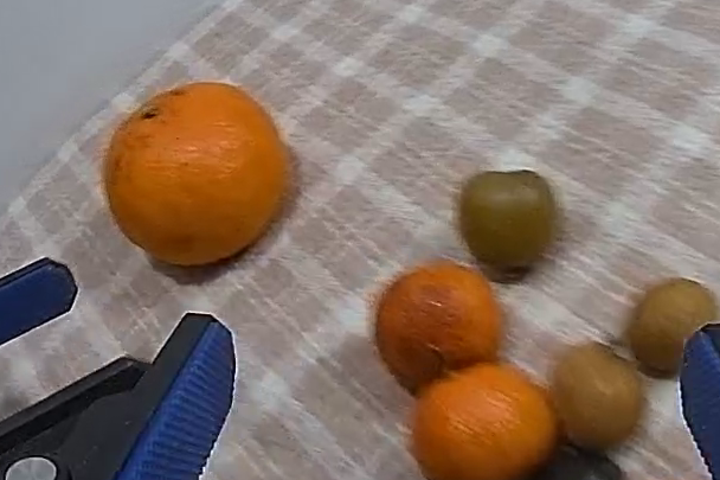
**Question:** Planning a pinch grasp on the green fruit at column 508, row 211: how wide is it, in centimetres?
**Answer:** 3.1 centimetres.

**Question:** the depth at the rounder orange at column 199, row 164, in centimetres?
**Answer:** 24.2 centimetres.

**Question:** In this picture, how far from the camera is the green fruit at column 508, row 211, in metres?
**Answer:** 0.221 metres.

